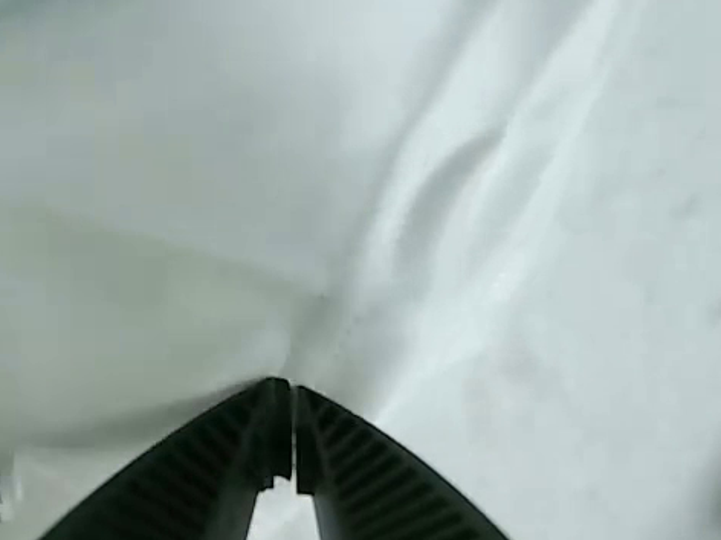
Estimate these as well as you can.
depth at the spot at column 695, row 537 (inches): 6.5
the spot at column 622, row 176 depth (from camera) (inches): 6.2
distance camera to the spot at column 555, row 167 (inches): 6.1
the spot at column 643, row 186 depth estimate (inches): 6.2
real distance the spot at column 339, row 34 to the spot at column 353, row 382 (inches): 3.0
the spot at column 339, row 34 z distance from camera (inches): 5.8
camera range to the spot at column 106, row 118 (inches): 5.7
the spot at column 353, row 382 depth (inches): 6.1
